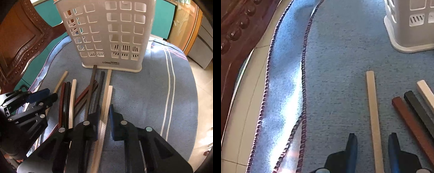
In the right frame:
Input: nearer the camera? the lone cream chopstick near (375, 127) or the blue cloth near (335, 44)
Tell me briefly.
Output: The lone cream chopstick, by the look of it.
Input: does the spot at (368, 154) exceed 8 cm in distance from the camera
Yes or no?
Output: yes
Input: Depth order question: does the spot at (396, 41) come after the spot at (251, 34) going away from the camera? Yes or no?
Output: yes
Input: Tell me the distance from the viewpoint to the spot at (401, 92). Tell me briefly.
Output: Somewhere near 14.0 cm.
